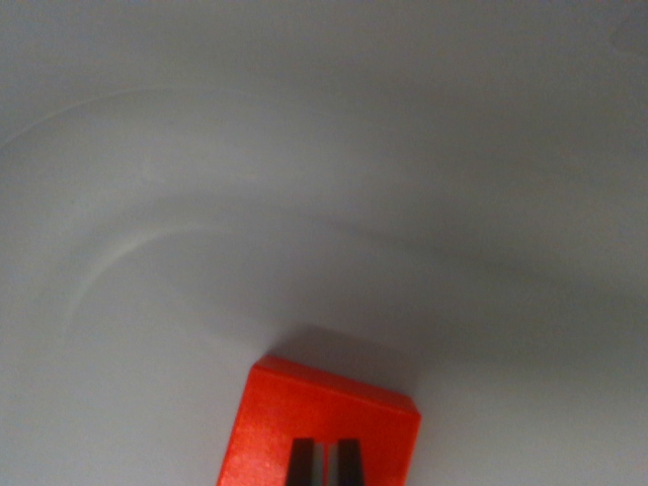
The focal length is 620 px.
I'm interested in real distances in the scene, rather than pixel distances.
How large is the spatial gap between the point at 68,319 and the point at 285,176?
0.073 metres

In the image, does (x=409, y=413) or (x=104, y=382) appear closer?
(x=409, y=413)

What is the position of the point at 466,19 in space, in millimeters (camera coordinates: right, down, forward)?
(38, -63, 170)

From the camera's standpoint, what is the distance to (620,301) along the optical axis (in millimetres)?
172

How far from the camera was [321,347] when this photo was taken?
0.174 meters

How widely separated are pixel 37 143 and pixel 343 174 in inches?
3.27

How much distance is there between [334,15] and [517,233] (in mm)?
78

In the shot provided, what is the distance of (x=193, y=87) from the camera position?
17.2 centimetres

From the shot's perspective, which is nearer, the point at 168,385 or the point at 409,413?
the point at 409,413

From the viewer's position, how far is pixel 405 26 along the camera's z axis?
17.1cm

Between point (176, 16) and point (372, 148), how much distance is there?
65 mm

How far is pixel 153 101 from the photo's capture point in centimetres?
17.1

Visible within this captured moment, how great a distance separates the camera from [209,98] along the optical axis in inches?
6.75

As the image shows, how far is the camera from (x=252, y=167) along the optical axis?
0.566 feet

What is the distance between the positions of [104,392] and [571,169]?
0.144 meters

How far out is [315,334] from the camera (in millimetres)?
174

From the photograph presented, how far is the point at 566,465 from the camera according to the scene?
0.566 ft

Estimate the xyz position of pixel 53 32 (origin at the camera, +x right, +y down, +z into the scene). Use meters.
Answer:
(-0.076, -0.060, 0.172)

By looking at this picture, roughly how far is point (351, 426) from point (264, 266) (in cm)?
5.0

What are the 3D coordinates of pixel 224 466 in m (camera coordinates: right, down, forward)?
(-0.026, 0.053, 0.153)
